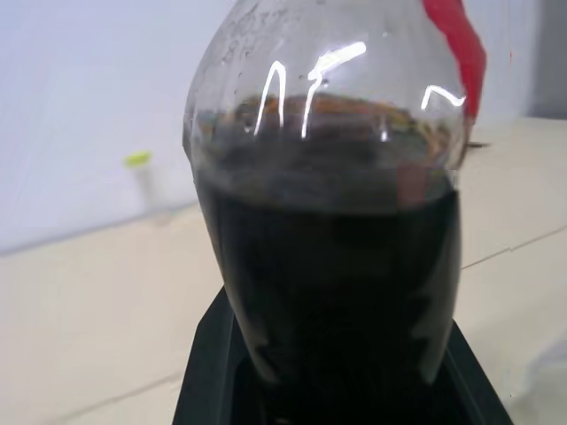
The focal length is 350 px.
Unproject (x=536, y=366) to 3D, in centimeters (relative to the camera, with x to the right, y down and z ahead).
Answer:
(14.8, 8.8, 20.1)

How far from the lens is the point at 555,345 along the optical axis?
21.1 centimetres

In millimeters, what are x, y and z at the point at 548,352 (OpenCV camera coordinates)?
(161, 83, 208)

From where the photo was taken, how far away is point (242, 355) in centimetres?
6.3

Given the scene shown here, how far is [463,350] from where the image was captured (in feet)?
0.23

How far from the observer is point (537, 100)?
82.6cm

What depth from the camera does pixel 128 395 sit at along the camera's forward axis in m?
0.23

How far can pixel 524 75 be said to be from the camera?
0.80 meters

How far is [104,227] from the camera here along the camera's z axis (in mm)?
518

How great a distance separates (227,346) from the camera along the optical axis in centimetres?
6.4

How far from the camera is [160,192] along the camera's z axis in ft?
1.78

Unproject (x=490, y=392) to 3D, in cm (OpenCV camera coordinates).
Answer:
(3.7, 3.2, 6.2)
